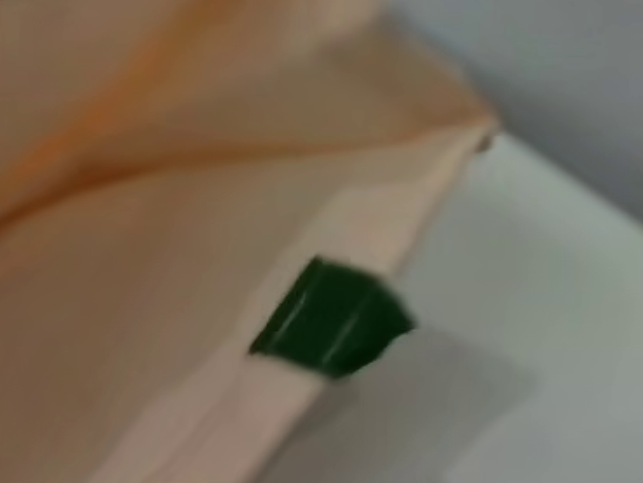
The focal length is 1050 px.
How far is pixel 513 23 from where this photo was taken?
1.821 ft

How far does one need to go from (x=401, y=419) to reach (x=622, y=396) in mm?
89

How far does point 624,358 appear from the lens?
1.399 ft

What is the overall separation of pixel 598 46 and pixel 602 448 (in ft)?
0.679

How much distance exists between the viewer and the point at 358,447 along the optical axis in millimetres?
403

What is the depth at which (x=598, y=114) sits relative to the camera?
522mm

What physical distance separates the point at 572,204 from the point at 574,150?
0.186 ft

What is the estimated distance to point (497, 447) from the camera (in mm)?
398

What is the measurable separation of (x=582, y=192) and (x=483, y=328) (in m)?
0.111

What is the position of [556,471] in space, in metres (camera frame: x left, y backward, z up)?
(-0.087, -0.387, -0.085)

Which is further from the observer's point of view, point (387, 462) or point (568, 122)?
point (568, 122)

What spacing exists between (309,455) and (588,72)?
0.244 m

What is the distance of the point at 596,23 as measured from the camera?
1.634 feet

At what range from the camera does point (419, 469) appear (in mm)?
392

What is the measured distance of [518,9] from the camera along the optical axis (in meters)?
0.548

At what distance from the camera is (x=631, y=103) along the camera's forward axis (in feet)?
1.628

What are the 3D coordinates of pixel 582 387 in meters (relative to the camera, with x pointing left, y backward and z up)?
(-0.104, -0.416, -0.059)

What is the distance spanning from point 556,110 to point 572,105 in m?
0.013

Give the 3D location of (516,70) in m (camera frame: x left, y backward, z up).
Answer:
(-0.106, -0.567, 0.093)
